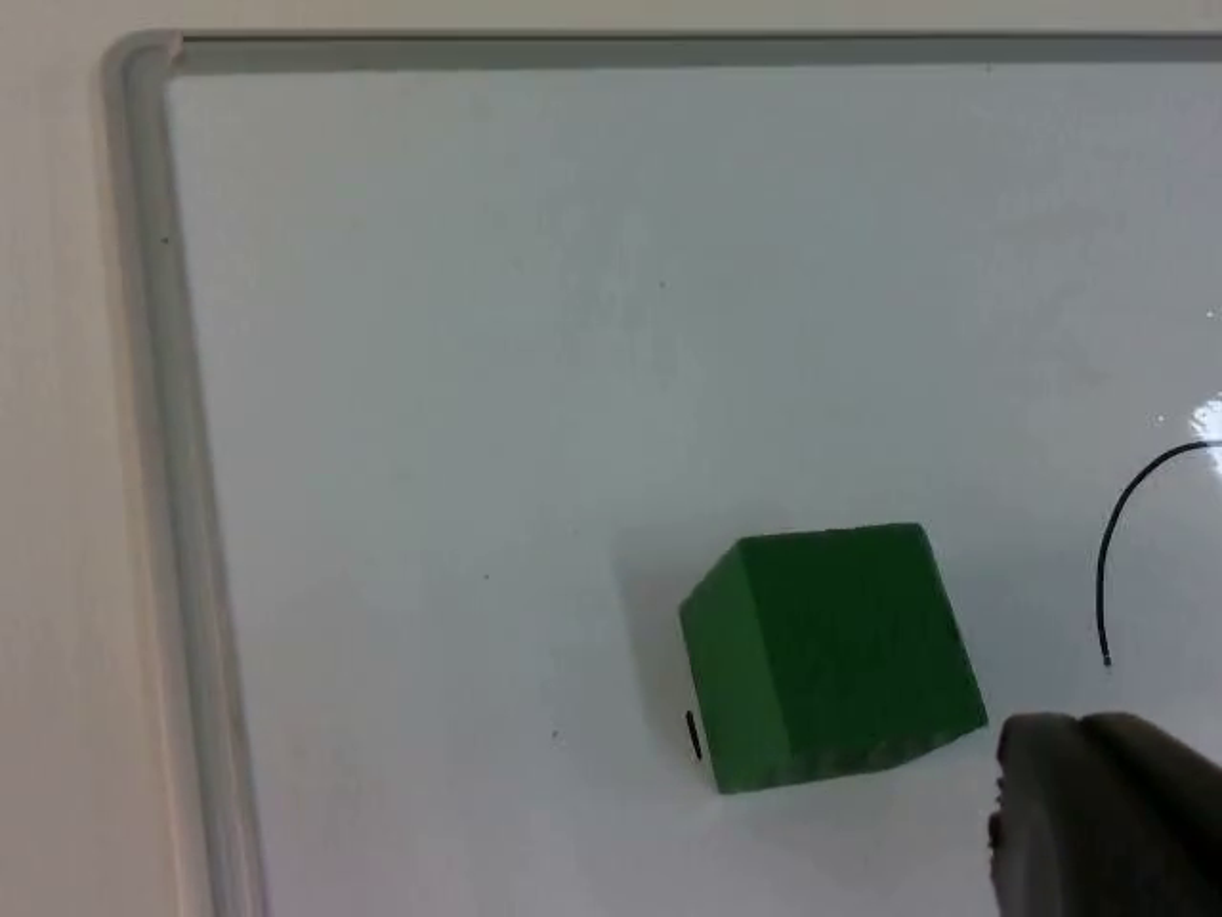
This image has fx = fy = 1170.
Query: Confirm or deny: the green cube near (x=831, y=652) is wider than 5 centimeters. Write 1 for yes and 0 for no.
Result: 1
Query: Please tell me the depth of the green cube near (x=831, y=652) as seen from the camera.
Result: 0.267 meters
